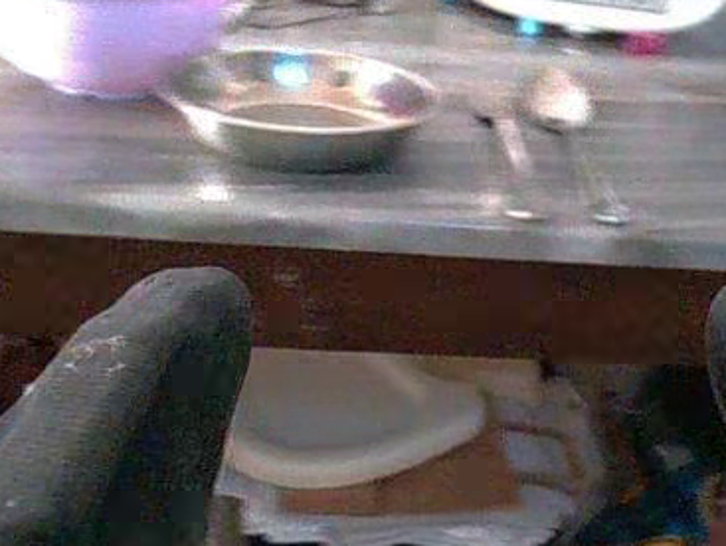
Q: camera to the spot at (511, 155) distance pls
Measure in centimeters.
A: 40.6 centimeters
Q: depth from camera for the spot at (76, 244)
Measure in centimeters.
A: 34.5 centimeters
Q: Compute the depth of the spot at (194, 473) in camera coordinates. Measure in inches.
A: 3.2 inches
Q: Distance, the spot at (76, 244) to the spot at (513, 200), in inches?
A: 7.6 inches
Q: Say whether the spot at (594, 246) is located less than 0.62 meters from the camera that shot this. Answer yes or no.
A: yes
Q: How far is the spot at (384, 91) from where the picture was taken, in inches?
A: 17.3 inches
